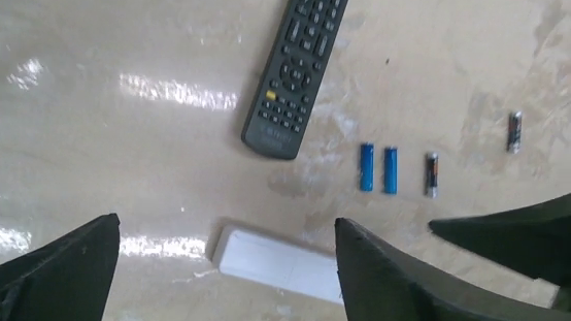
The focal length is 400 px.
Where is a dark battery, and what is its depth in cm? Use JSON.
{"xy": [516, 116], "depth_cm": 42.3}
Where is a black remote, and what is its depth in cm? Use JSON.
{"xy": [274, 127], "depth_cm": 30.5}
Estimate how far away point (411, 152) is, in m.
0.383
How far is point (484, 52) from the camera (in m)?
0.406
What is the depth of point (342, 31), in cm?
34.7
